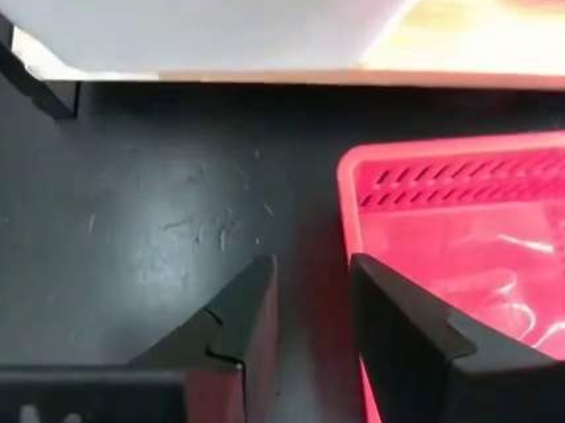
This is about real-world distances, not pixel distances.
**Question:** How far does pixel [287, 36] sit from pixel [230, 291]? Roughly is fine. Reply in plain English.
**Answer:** Pixel [230, 291] and pixel [287, 36] sit about 0.08 m from each other.

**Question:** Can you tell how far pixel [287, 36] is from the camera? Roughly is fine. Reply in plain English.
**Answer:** From the viewpoint of this photo, pixel [287, 36] is 0.13 m away.

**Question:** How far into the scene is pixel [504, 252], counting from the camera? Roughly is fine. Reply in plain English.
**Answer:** In camera coordinates, pixel [504, 252] has a depth of 0.19 m.

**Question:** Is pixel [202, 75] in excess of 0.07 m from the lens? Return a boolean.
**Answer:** True

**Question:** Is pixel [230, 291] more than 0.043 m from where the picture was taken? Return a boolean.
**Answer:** True

